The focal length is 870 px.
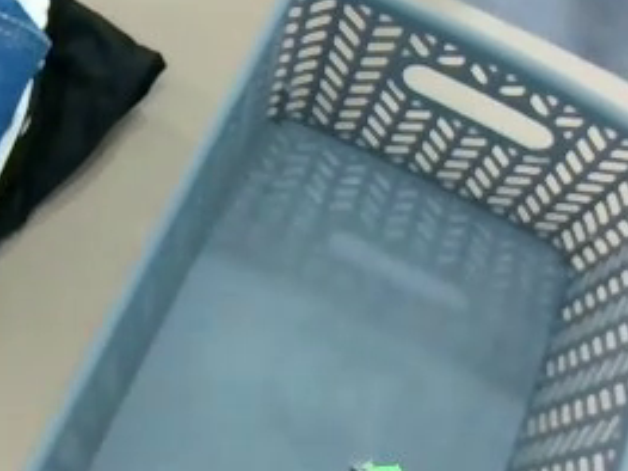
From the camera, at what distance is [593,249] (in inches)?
19.03

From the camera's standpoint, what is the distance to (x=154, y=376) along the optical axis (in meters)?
0.434

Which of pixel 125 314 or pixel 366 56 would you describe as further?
pixel 366 56

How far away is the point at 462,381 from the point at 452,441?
0.034 meters

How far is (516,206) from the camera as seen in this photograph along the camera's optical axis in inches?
19.58

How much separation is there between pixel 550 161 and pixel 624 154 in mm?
43

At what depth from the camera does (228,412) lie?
43.7 cm

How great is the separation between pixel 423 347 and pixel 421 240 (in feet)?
0.206

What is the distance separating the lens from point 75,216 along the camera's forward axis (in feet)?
1.518

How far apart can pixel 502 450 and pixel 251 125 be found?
8.68 inches

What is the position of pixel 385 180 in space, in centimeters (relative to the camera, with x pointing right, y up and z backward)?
(4.2, 3.2, -50.6)

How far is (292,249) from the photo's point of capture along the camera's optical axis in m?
0.478

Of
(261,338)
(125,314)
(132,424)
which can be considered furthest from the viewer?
(261,338)

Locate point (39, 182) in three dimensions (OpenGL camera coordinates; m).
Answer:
(-0.145, 0.029, -0.446)

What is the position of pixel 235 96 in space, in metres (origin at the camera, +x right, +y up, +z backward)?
(-0.032, 0.059, -0.366)

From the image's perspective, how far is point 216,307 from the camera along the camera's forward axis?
45.5 centimetres

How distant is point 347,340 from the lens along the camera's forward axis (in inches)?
18.30

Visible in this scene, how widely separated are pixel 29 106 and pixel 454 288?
0.828ft

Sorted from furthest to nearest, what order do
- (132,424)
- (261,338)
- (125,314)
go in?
(261,338) > (132,424) > (125,314)

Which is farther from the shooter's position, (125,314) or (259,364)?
(259,364)

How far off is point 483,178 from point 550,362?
10.9 centimetres

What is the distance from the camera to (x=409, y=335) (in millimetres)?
474

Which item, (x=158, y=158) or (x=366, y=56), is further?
(x=158, y=158)
